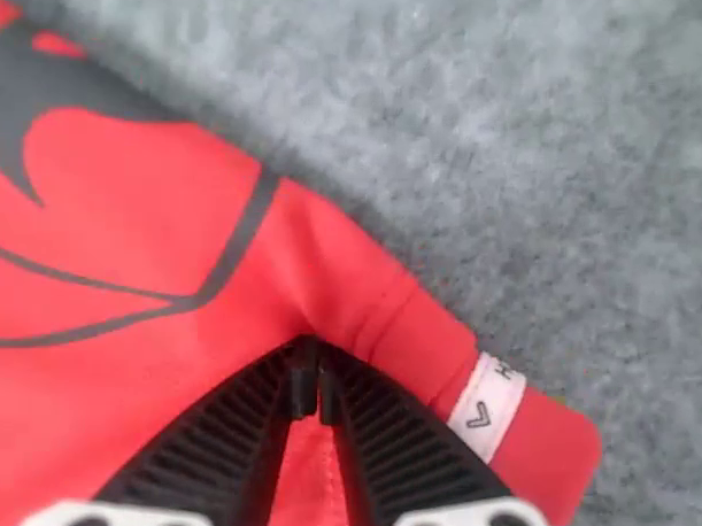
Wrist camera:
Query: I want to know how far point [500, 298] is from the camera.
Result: The camera sees point [500, 298] at a depth of 11.4 cm.
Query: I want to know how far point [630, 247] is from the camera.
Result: The camera sees point [630, 247] at a depth of 11.0 cm.
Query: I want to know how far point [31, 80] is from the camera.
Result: The camera sees point [31, 80] at a depth of 9.3 cm.
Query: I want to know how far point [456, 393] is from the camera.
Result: The camera sees point [456, 393] at a depth of 11.1 cm.
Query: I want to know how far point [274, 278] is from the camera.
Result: The camera sees point [274, 278] at a depth of 11.0 cm.
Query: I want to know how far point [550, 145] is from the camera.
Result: The camera sees point [550, 145] at a depth of 10.2 cm.
